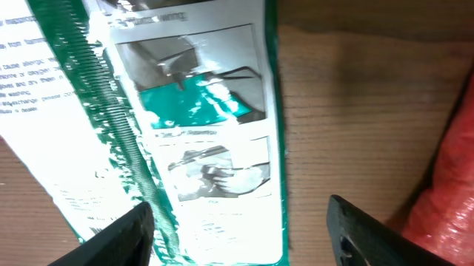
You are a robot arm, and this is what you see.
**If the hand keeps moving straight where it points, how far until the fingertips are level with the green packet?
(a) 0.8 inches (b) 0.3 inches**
(a) 0.8 inches

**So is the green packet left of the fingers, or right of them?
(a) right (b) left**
(b) left

